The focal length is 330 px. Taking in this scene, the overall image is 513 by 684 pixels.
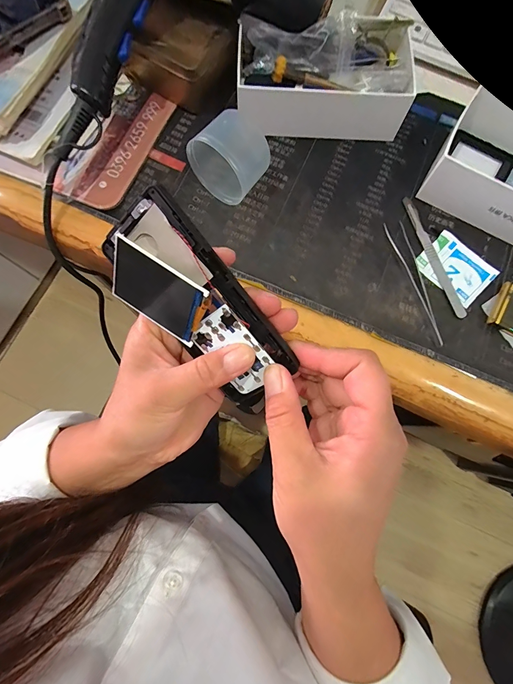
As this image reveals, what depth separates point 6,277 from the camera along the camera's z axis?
930 millimetres

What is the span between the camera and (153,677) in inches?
6.94

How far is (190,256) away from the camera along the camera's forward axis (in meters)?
0.17

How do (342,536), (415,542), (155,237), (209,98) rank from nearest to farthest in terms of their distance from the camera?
(342,536), (155,237), (209,98), (415,542)

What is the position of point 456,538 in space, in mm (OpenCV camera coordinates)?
(591, 584, 957)

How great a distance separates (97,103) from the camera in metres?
0.30

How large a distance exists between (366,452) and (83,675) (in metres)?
0.19

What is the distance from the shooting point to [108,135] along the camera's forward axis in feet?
1.13

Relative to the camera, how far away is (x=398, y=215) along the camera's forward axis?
0.33m

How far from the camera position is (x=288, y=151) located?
35.4 cm

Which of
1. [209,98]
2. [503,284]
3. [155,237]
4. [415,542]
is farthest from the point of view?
[415,542]

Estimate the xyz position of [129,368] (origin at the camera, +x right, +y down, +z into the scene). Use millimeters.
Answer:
(-78, 17, 203)

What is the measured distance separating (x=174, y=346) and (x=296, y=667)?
8.57 inches

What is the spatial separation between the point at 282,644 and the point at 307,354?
0.637 feet

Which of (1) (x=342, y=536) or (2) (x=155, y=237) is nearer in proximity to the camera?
(1) (x=342, y=536)

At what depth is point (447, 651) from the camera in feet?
2.86

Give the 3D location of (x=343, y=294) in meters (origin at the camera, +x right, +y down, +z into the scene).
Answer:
(0.084, -0.045, 0.314)

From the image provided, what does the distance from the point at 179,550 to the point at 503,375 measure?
1.026 feet

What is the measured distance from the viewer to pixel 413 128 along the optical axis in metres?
0.37

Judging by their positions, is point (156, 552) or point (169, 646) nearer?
point (169, 646)

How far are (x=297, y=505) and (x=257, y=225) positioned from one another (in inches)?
10.31

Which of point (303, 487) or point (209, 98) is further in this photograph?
point (209, 98)

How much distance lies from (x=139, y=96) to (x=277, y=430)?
38.8 centimetres
